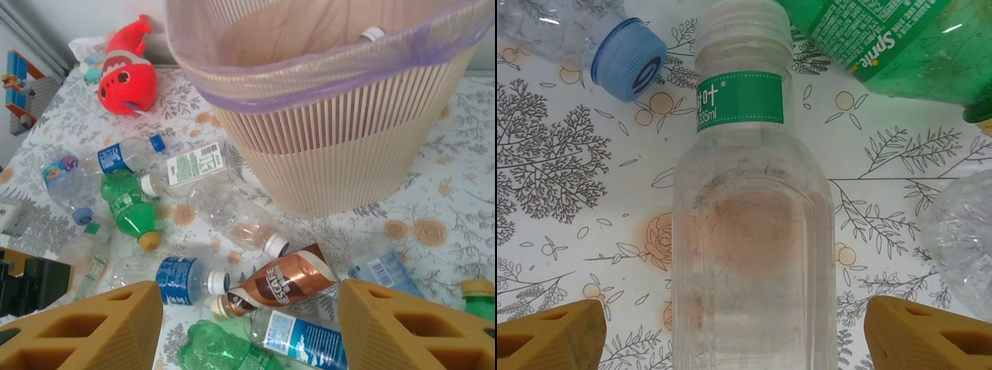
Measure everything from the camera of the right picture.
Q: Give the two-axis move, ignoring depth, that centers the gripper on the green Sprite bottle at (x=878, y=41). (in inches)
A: Right by 1.9 inches, up by 2.9 inches
